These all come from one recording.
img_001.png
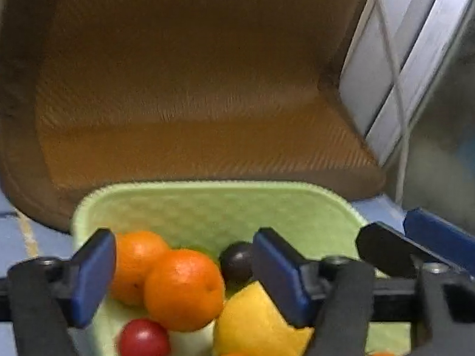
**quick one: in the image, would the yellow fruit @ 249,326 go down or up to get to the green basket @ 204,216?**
up

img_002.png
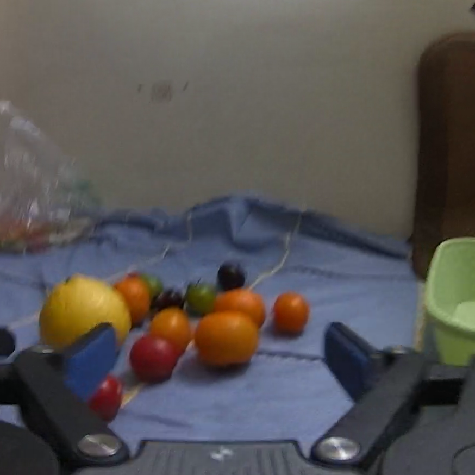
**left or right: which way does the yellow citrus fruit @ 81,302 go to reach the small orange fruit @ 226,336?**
right

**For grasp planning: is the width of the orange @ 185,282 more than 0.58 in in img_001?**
yep

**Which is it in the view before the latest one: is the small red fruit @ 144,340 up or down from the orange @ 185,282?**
down

